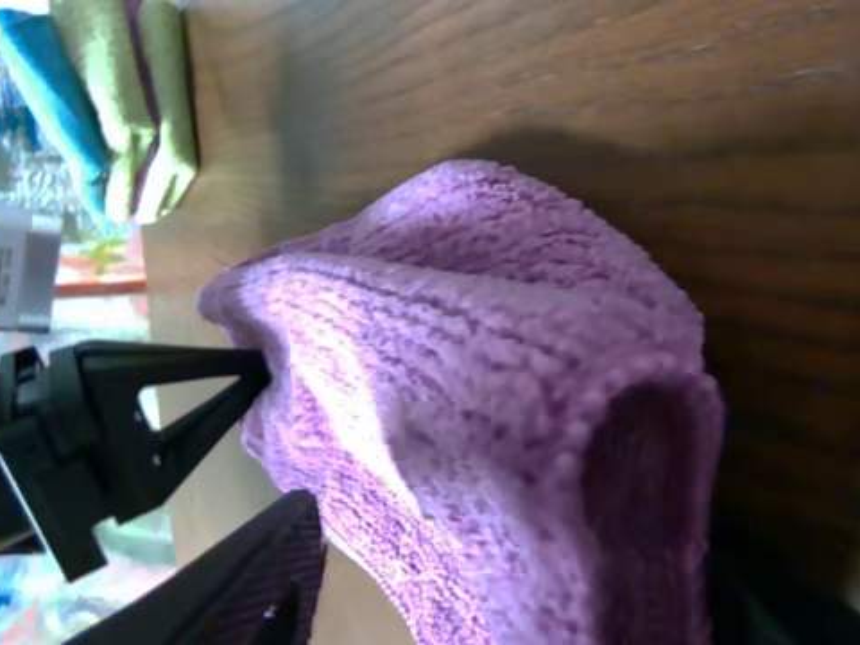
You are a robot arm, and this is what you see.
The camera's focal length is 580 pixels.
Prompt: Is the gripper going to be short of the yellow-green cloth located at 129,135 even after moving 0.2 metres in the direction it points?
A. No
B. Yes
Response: B

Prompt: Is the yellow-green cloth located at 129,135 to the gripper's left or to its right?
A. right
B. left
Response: B

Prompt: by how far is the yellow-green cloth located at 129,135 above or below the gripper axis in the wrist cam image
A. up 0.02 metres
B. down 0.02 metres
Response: A

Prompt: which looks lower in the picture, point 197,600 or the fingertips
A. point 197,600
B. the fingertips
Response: A

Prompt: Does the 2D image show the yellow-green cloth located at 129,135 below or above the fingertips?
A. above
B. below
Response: A

